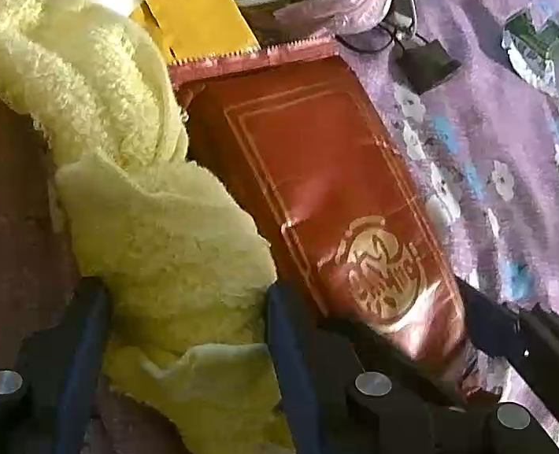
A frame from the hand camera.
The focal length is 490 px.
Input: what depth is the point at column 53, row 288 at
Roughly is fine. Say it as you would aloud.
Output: one hundred twenty-nine millimetres
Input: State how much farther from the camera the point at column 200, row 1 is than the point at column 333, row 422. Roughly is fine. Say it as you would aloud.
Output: seventy-two millimetres
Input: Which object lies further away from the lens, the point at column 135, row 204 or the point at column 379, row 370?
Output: the point at column 379, row 370
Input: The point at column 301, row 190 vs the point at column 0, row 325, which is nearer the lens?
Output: the point at column 0, row 325
